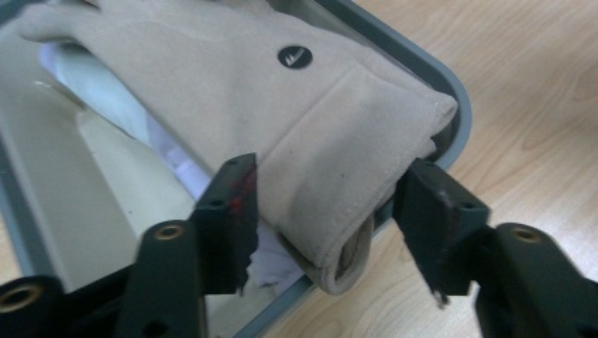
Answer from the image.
| range to the beige glove seen at [282, 120] | 11.4 cm |
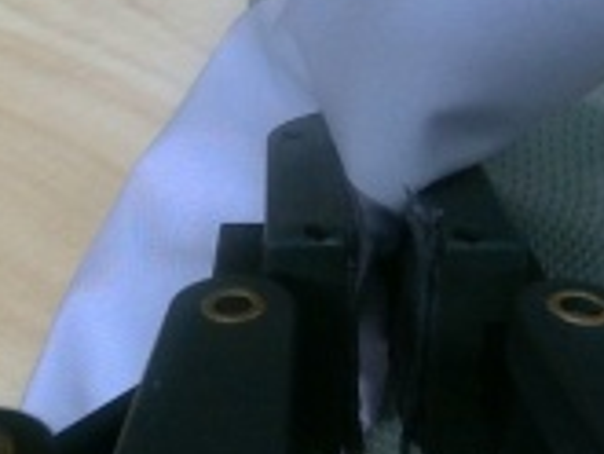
| range to the spot at [426, 126] | 7.4 cm |
